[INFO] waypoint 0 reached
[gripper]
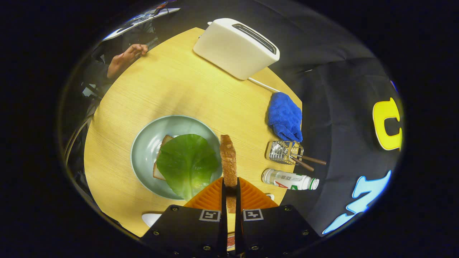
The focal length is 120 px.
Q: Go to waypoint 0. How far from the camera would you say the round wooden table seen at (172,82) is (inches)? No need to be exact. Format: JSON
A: {"estimate_in": 9}
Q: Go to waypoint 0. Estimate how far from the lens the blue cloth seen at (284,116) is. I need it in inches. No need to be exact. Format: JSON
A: {"estimate_in": 14}
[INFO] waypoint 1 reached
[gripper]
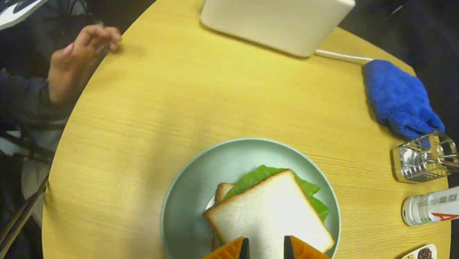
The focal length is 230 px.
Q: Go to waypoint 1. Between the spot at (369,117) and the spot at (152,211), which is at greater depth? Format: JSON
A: {"estimate": "spot at (369,117)"}
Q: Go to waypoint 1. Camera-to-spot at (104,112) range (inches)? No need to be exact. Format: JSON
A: {"estimate_in": 11}
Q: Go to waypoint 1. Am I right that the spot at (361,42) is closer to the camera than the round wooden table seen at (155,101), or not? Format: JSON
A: {"estimate": false}
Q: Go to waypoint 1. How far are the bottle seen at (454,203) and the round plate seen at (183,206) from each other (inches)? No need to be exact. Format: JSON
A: {"estimate_in": 14}
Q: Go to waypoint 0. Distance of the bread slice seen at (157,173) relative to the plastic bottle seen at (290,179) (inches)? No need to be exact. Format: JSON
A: {"estimate_in": 13}
